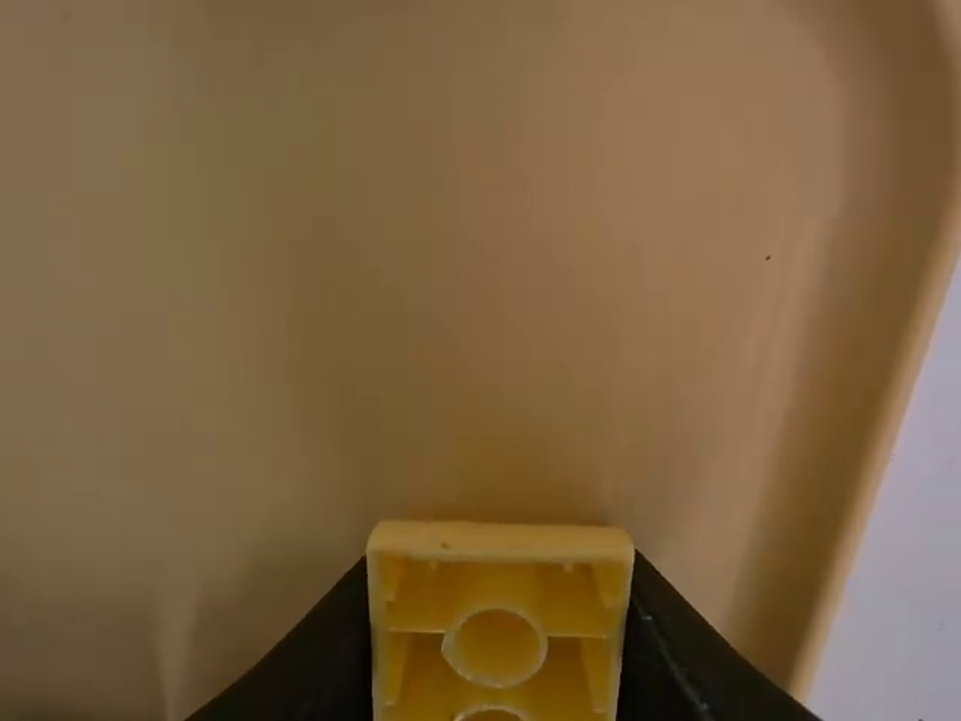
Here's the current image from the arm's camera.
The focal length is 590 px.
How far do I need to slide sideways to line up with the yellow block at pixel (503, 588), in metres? 0.001 m right.
